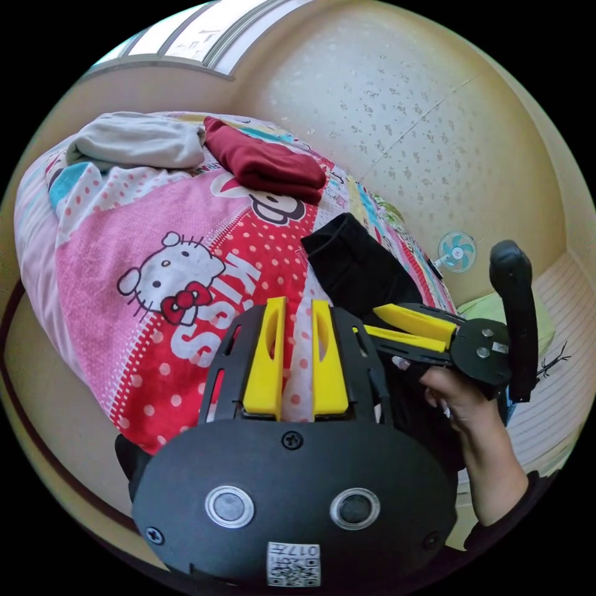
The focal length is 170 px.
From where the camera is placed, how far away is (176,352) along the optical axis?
9.4cm

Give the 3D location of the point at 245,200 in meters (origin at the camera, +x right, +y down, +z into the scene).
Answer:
(-0.084, -0.156, 0.229)

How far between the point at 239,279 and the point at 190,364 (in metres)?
0.083

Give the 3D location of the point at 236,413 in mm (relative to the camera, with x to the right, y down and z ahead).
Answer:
(-25, 42, 58)

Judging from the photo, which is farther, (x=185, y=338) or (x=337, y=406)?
(x=185, y=338)

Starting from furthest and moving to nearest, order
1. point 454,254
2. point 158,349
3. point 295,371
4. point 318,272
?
point 454,254 → point 318,272 → point 295,371 → point 158,349

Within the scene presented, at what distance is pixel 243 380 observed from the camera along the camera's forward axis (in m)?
0.069

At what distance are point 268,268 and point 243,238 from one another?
1.84 inches

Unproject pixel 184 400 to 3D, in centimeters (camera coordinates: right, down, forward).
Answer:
(-7.3, 6.0, 8.5)

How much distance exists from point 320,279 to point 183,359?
0.551 feet

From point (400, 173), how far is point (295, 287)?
4.650 feet

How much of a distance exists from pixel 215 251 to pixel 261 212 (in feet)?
0.401

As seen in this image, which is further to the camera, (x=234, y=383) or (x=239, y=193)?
(x=239, y=193)

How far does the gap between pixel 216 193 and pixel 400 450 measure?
30.6 cm

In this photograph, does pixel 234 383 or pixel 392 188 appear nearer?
pixel 234 383

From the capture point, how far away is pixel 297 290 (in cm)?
18.8

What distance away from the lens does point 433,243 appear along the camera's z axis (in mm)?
1191

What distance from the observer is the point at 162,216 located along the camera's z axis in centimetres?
13.0

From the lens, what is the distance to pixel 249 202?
9.14 inches

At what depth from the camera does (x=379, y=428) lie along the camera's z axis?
0.047m

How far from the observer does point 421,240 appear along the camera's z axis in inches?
48.13

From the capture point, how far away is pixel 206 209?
17.2 centimetres

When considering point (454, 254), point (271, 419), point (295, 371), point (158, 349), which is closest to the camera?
point (271, 419)
